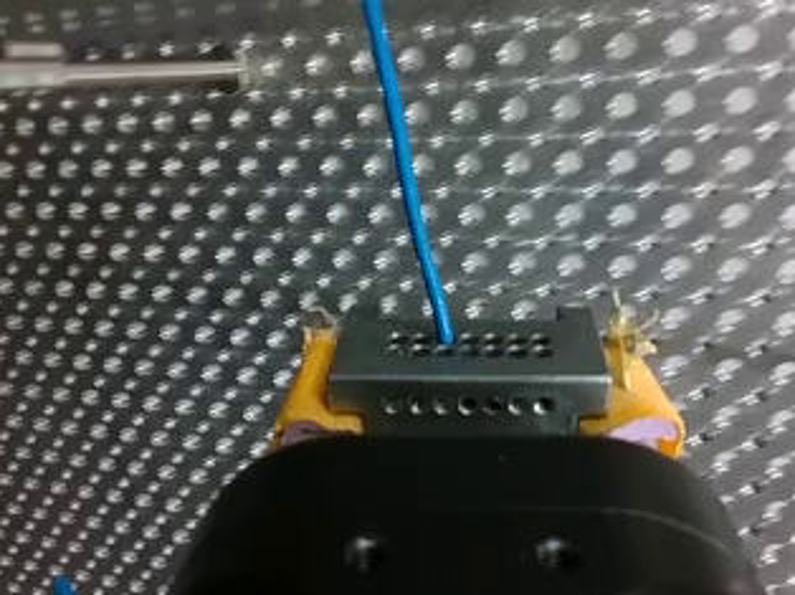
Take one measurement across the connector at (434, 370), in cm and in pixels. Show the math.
Real span: about 4.3 cm
Edges: (330, 370), (608, 370)
Apparent span = 608 - 330 = 278 px
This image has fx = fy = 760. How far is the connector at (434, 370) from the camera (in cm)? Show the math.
Distance = focal length * real span / apparent span = 760 * 4.3 / 278 = 11.8 cm
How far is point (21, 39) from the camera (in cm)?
34.6
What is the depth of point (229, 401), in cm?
37.4
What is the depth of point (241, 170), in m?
0.330
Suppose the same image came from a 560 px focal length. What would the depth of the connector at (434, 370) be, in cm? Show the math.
Distance = focal length * real span / apparent span = 560 * 4.3 / 278 = 8.7 cm
